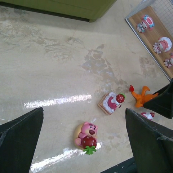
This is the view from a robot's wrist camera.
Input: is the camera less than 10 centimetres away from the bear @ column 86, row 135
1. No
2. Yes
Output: 1
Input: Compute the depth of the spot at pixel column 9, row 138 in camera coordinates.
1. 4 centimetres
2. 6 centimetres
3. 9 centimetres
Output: 3
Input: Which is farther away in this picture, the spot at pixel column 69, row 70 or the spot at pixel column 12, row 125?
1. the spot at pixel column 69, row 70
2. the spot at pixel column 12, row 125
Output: 1
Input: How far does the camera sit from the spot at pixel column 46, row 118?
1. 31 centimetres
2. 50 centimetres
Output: 1
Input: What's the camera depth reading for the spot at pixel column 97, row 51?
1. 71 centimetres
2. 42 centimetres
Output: 2
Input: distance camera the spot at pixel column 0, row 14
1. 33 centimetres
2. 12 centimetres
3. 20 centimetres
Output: 1
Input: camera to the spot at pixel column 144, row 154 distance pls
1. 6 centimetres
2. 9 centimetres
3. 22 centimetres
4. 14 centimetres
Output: 2
